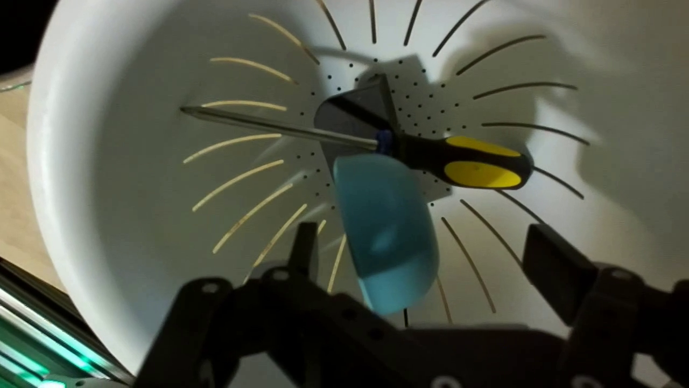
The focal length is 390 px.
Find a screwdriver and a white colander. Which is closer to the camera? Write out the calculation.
Screwdriver: pixel (472, 163), depth ~ 21.6 cm
White colander: pixel (568, 90), depth ~ 19.0 cm
Compare the depths: 19.0 < 21.6
Answer: white colander
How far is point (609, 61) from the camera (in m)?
0.161
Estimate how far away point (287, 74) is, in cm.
24.8
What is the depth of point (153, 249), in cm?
18.7
